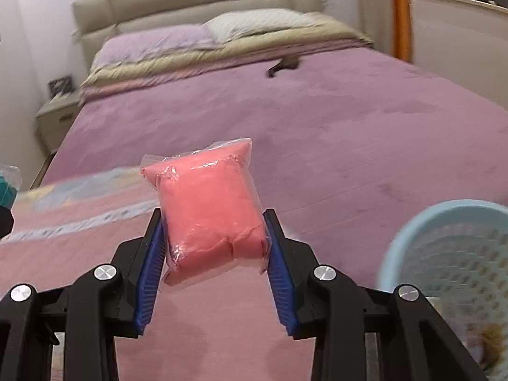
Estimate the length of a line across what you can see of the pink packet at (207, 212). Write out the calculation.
Physical size ~ 4.2 cm
Edges: (163, 220), (259, 203)
Size in the image = sqrt((259 - 163)**2 + (220 - 203)**2) = 97 px
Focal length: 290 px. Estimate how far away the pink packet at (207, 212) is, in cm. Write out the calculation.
Distance = focal length * physical size / size in the image = 290 * 4.2 / 97 = 12.6 cm
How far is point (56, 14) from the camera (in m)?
1.852
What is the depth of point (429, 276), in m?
0.299
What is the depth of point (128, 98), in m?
1.354
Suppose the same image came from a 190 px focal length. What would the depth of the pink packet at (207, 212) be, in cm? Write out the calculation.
Distance = focal length * physical size / size in the image = 190 * 4.2 / 97 = 8.2 cm
